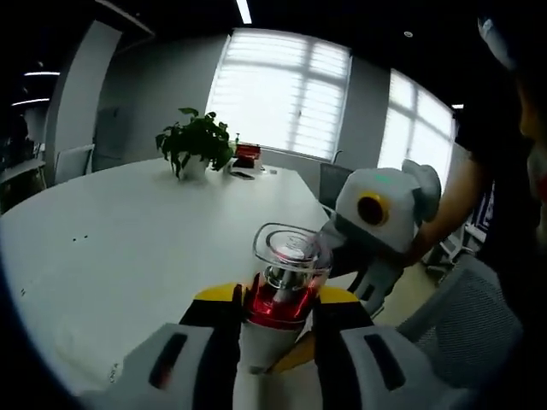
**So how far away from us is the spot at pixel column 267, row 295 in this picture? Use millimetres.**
86

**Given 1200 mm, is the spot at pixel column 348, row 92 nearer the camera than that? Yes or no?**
No.

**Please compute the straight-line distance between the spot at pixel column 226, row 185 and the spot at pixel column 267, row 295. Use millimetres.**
750

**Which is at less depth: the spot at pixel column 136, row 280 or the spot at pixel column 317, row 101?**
spot at pixel column 136, row 280

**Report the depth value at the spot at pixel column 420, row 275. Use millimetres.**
1696

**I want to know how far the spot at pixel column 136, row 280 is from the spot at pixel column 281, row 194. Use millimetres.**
696

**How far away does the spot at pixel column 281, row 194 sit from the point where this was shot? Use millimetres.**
829

